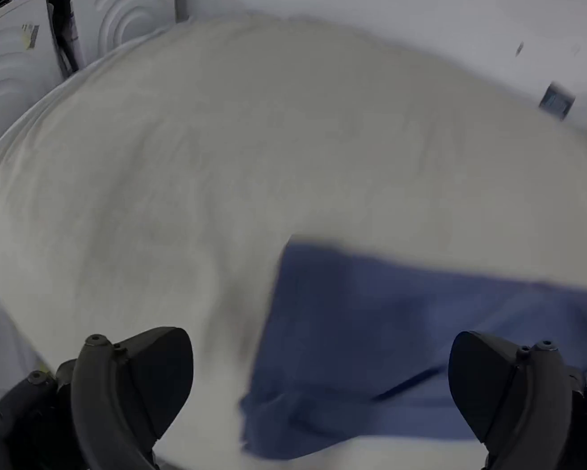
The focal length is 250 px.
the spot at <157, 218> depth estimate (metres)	0.22
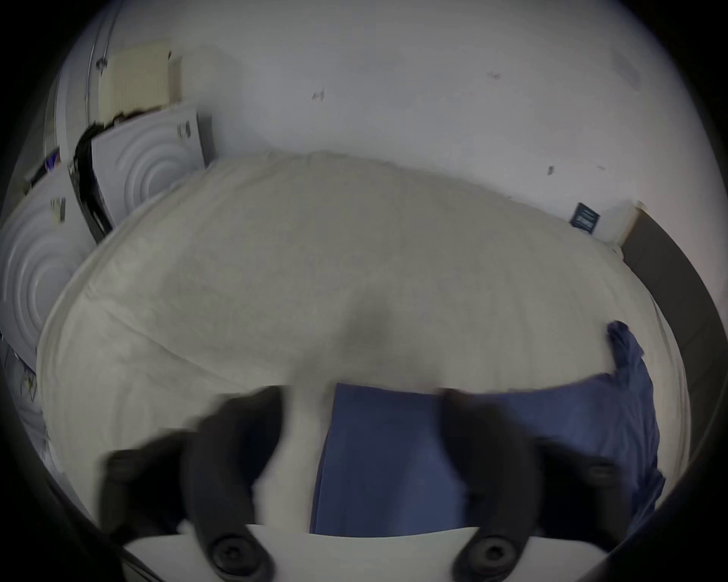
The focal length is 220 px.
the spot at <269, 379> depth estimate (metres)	0.17
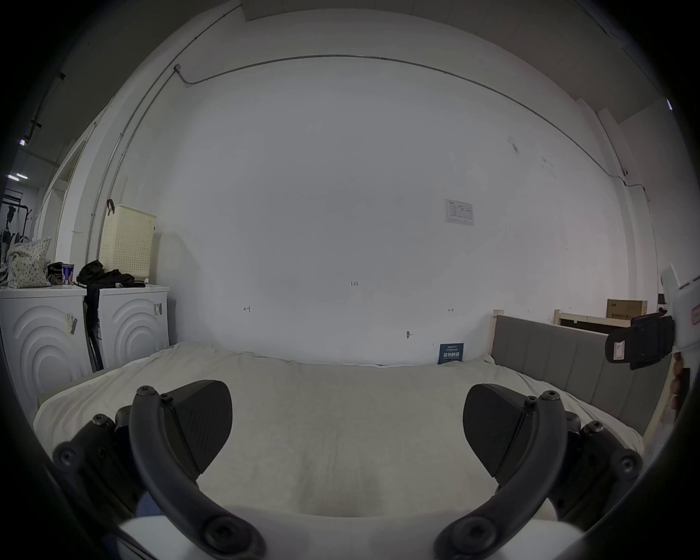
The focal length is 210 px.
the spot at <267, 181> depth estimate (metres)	1.17
